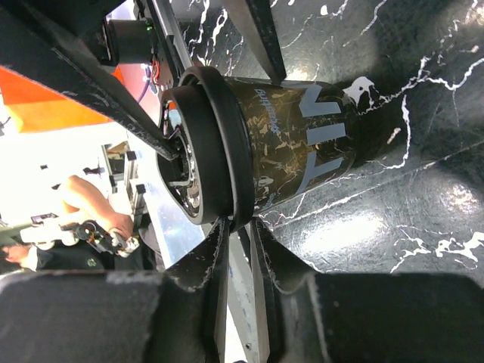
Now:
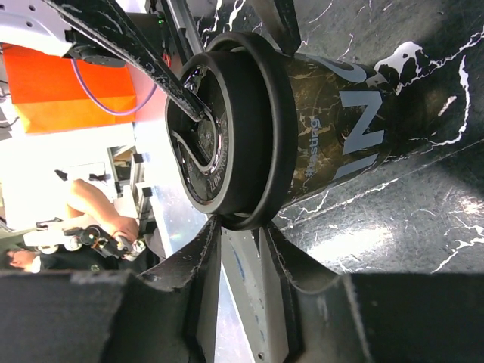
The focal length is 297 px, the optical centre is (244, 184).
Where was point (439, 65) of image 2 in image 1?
[386, 100]
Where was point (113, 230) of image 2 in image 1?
[108, 226]
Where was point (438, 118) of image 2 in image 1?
[387, 145]
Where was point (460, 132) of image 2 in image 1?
[404, 159]
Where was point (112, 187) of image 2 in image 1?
[106, 181]
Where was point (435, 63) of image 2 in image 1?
[384, 98]
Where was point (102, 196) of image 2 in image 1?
[97, 192]
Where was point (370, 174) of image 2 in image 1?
[335, 188]
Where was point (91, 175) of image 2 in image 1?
[85, 169]
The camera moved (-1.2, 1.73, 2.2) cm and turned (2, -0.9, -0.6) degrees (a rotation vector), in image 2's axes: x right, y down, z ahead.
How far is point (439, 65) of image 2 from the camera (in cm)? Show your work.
Match in image 1: (386, 100)
Lens distortion: small
Corrected for the turn = (386, 100) rotated by (-2, 0.9, 0.6) degrees = (391, 112)
Disparity in x = 391 - 439 = -48 px
Pixels from centre = 391 - 244 = 147 px
Depth = (focal length * move right - pixels from centre * move ahead) / disparity = (297 * (-1.2) - 147 * 2.2) / (-48) = (-356.4 - 323.4) / (-48) = -679.8 / (-48) = 14.2 cm
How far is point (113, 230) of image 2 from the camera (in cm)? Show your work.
Match in image 1: (108, 226)
Lens distortion: small
Corrected for the turn = (108, 226) rotated by (-2, 0.9, 0.6) degrees = (112, 235)
Disparity in y = 235 - 230 = 5 px, too small to triangulate
Depth ≈ 91.8 cm
